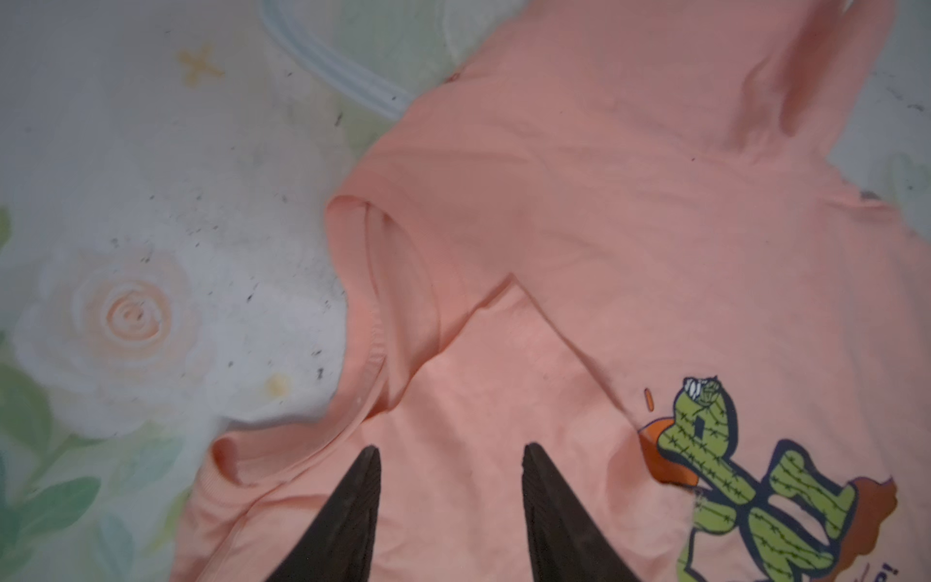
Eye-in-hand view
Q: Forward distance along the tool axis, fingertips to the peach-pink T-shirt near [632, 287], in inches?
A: It's 4.6 in.
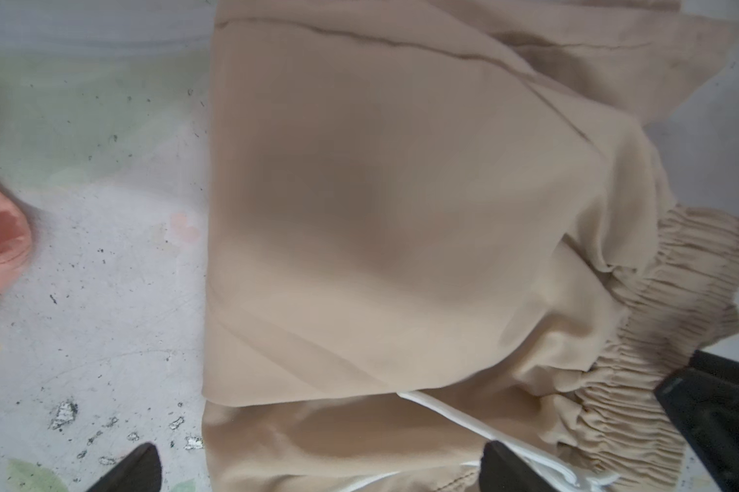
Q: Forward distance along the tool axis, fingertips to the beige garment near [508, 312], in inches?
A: It's 2.2 in.
